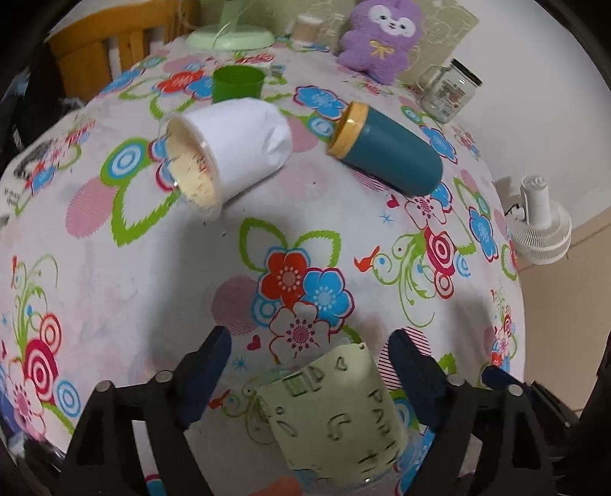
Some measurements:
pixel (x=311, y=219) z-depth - 7.1 inches
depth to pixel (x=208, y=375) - 3.2 inches
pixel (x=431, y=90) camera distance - 12.2 inches
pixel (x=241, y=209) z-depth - 6.5 inches
